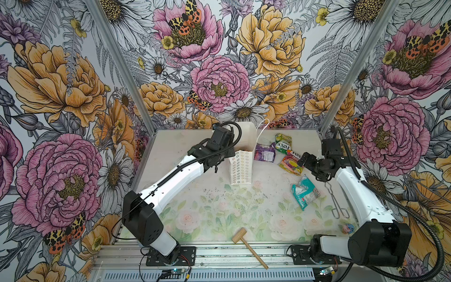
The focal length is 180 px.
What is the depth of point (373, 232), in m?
0.402
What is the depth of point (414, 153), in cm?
65.7
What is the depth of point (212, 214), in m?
0.872
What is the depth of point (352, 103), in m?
0.984
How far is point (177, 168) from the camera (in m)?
0.509
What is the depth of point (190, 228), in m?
0.831
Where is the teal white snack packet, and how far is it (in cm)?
(305, 192), 89.2 cm
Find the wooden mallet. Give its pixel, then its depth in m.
(238, 236), 0.787 m
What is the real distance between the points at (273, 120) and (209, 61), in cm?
57.1
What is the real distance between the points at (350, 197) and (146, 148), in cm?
115.1
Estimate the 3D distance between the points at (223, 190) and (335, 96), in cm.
87.2
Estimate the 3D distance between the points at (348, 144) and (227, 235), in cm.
83.0
